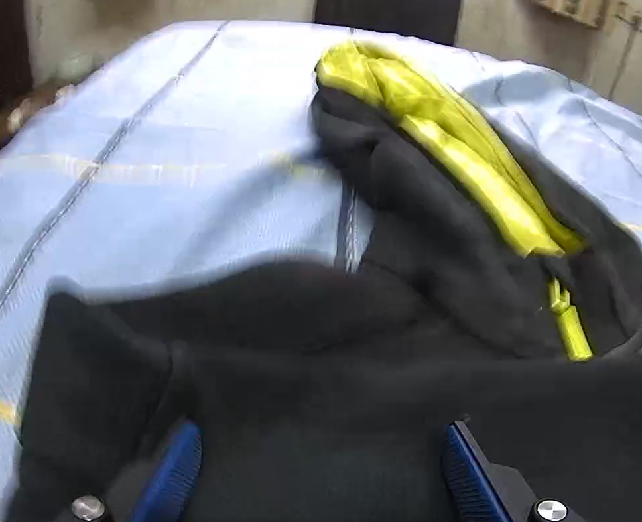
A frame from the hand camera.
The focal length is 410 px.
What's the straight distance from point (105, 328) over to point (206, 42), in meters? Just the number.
0.408
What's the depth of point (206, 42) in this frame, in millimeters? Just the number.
405
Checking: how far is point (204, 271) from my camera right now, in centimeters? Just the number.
16.1
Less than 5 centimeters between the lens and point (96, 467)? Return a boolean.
false
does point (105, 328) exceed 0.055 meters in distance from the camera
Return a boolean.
true
